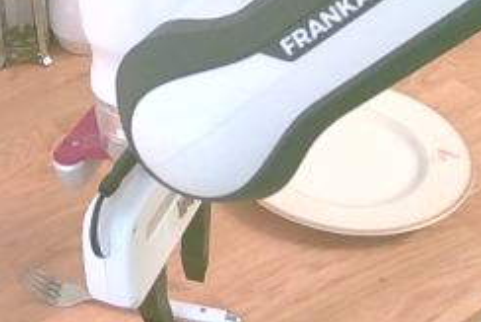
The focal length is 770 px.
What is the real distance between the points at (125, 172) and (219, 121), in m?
0.152
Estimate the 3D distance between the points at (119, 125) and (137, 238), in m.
0.072
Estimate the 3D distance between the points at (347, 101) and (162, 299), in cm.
28.8
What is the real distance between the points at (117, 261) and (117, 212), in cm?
3.2
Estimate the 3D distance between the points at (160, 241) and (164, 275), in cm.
4.9
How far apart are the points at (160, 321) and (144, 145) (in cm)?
25.2
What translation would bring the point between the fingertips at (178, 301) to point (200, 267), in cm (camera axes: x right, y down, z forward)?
1.9, -2.4, 1.9
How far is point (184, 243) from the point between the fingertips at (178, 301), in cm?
4.7
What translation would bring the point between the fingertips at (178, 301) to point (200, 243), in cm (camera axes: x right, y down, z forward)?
1.8, -4.7, 0.2
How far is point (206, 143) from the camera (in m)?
0.352
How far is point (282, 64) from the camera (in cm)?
32.8
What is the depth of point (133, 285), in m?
0.496
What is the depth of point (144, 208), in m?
0.491
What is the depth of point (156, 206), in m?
0.509
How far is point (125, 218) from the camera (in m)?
0.478
